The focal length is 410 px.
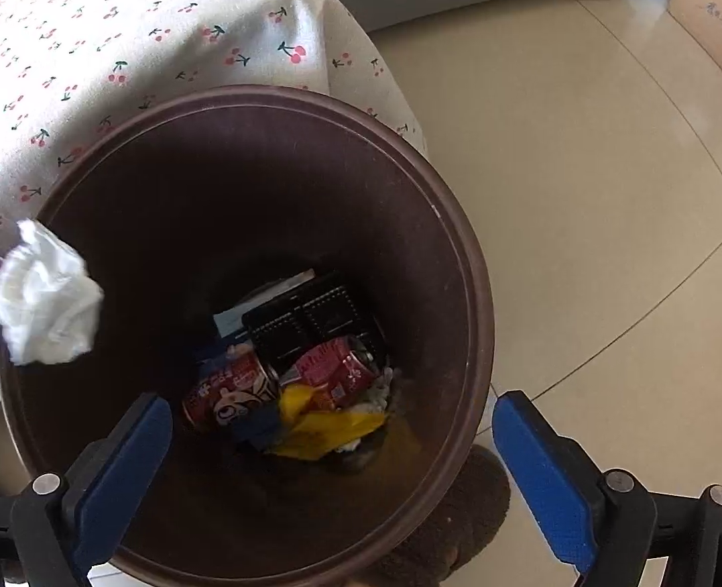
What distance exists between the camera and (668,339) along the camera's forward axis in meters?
0.442

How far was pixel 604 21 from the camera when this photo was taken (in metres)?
0.566

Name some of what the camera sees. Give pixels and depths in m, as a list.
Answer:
- brown trash bin (464,239): 0.171 m
- crumpled white tissue (45,306): 0.157 m
- yellow wrapper (330,426): 0.348 m

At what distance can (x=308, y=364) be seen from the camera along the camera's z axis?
365 mm

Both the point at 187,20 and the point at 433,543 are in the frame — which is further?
the point at 433,543

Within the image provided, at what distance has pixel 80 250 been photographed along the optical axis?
0.705 ft

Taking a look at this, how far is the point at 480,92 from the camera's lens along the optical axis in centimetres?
51.8

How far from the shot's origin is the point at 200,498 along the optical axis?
0.238m

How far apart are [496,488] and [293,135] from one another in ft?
1.252

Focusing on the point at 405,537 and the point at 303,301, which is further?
the point at 303,301

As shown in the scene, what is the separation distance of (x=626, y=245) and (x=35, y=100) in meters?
0.629

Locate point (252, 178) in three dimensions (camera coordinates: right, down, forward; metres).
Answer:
(-0.072, -0.077, 0.261)

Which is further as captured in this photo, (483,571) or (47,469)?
(483,571)

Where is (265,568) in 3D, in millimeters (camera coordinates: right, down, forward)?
(-41, 126, 154)

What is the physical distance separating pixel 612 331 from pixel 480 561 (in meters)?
0.315

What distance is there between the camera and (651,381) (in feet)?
1.415

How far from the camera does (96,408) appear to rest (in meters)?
0.228

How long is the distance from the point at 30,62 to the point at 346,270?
0.316 meters
